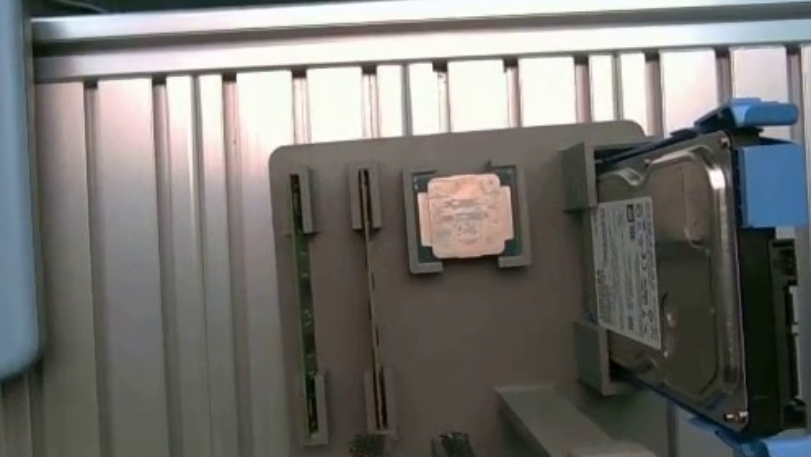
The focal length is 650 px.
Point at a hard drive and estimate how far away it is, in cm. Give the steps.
Pixel: (695, 286)
Edges: (686, 140), (704, 417)
Apparent span = √((704 - 686)² + (417 - 140)²) = 278 px
True span ≈ 10.1 cm
Depth = focal length · true span / apparent span = 650 · 10.1 / 278 = 23.6 cm
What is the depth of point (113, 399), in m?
0.363
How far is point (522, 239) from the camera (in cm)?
34.2
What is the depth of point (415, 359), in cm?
35.3
